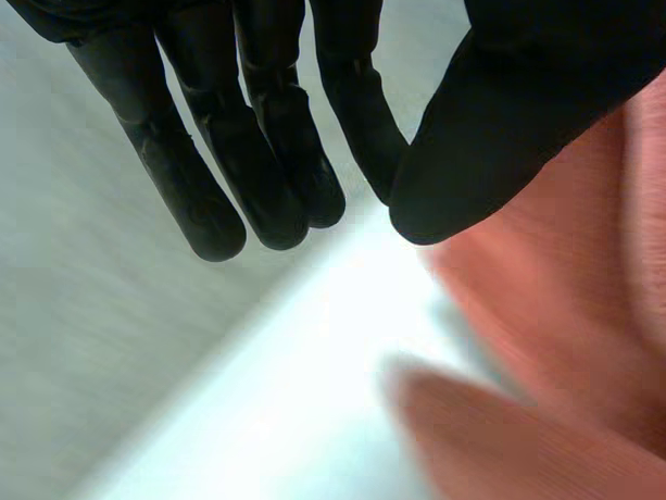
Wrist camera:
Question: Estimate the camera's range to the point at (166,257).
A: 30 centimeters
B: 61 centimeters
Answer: B

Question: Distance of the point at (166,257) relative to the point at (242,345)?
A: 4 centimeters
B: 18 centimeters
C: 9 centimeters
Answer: B

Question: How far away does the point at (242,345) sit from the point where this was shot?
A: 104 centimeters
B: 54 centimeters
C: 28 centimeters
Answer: B

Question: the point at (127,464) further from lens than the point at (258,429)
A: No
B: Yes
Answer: B

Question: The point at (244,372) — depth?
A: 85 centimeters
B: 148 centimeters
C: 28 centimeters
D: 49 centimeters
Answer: D

